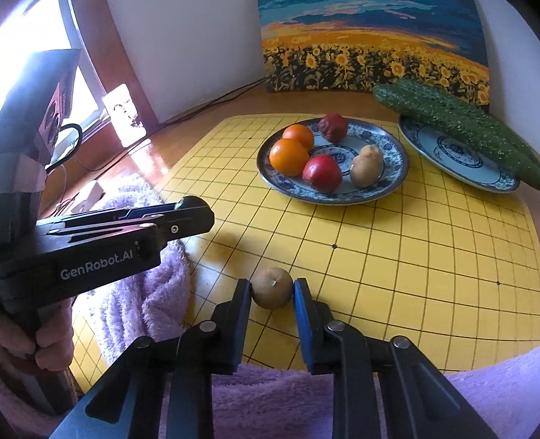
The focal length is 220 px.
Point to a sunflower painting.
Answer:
(372, 45)

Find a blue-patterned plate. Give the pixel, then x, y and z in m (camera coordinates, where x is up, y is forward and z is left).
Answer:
(393, 175), at (0.039, 0.166, -0.108)

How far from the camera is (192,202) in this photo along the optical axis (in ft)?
0.493

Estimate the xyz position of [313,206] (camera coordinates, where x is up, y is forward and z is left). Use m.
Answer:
(0.010, 0.175, -0.035)

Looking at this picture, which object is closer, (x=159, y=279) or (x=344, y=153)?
(x=159, y=279)

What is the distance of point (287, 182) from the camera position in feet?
0.628

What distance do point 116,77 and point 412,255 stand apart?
0.629 metres

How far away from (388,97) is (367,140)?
71mm

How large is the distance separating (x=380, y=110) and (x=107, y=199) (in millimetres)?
421

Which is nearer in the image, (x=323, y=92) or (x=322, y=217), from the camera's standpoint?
(x=322, y=217)

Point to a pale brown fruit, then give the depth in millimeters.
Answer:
[367,167], 155 millimeters

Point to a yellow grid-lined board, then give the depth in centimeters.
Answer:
[397, 246], 13.4 centimeters

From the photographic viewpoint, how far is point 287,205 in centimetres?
18.2

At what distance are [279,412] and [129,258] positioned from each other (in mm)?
92

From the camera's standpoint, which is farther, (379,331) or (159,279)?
(159,279)

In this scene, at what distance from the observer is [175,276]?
0.145 metres

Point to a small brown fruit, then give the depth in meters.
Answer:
(272, 287), 0.110 meters

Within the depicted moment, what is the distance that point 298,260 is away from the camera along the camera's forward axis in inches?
5.76

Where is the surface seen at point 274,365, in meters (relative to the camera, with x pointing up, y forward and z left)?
(-0.083, 0.104, -0.002)

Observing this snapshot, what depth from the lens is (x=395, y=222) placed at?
0.481 feet

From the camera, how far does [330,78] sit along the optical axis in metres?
0.353

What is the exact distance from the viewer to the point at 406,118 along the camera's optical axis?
0.709ft

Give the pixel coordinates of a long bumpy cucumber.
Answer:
(460, 126)
